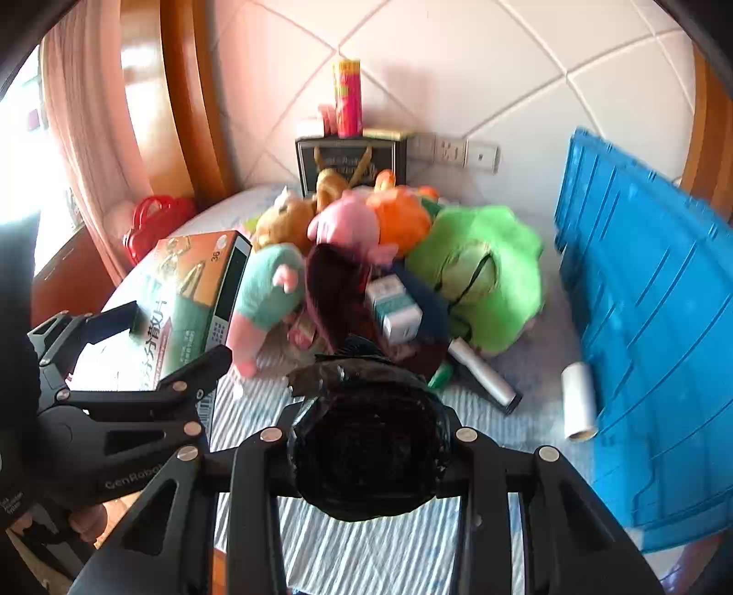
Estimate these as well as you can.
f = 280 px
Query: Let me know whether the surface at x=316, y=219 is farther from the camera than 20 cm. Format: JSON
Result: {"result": true}
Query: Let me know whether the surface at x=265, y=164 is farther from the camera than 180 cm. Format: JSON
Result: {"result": false}
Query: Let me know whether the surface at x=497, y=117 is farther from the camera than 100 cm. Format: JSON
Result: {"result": false}
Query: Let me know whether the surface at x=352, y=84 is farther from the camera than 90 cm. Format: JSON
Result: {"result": false}
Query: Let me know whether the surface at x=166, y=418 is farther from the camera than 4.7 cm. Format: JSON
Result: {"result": true}
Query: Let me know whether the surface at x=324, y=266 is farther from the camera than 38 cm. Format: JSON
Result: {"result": false}
